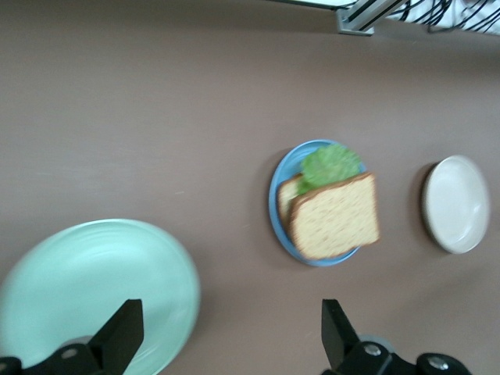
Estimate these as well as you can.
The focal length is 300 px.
The straight-line distance between the gripper tips and the sandwich @ x=336, y=216 is 13.0 inches.
Relative to where the jaws point in the wrist view, the blue plate @ x=273, y=195 is 1.1 inches up.
Taken left-right from the claw, the blue plate @ x=273, y=195 is located 1.6 inches right.
Seen from the camera, the blue plate @ x=273, y=195 lies at a depth of 18.2 inches.
